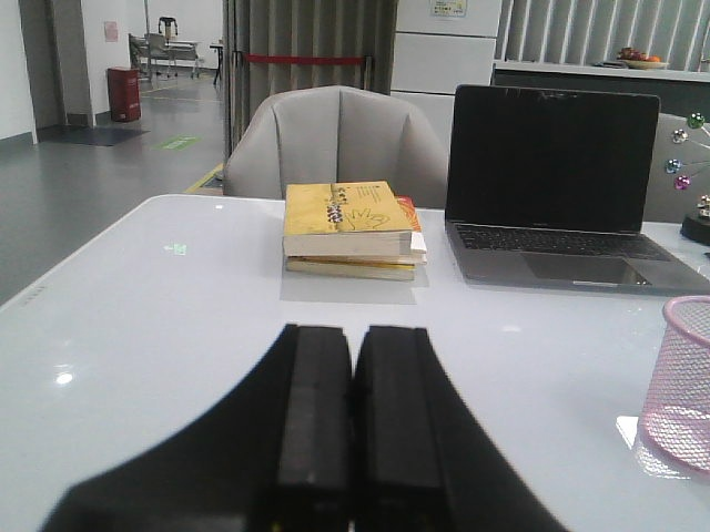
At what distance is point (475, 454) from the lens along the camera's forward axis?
7.7 cm

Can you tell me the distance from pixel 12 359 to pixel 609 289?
61.7cm

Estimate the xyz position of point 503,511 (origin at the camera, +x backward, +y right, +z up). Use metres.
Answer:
(-0.066, 0.018, -0.033)

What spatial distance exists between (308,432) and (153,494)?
25 mm

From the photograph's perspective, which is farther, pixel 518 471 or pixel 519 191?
pixel 519 191

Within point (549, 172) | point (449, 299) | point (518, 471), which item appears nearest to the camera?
point (518, 471)

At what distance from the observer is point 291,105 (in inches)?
45.05

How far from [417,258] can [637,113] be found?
424 millimetres

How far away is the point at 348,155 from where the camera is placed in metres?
1.179

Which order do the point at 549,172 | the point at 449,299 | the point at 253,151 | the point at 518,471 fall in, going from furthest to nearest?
the point at 253,151 > the point at 549,172 > the point at 449,299 > the point at 518,471

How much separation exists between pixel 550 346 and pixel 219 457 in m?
0.502

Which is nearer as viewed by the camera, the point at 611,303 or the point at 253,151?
the point at 611,303

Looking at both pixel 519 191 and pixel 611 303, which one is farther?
pixel 519 191

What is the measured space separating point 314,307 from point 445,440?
1.637ft

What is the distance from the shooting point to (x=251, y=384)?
0.092 metres

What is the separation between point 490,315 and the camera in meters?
0.576

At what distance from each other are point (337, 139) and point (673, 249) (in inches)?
26.41

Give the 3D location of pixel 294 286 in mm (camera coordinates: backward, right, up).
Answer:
(-620, -70, -51)

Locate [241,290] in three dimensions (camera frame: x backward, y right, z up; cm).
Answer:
(-60.2, -12.7, -5.5)

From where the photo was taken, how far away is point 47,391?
42.3 centimetres

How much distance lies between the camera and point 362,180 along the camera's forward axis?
46.71 inches

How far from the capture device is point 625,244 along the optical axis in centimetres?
77.6

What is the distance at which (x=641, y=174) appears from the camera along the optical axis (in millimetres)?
818
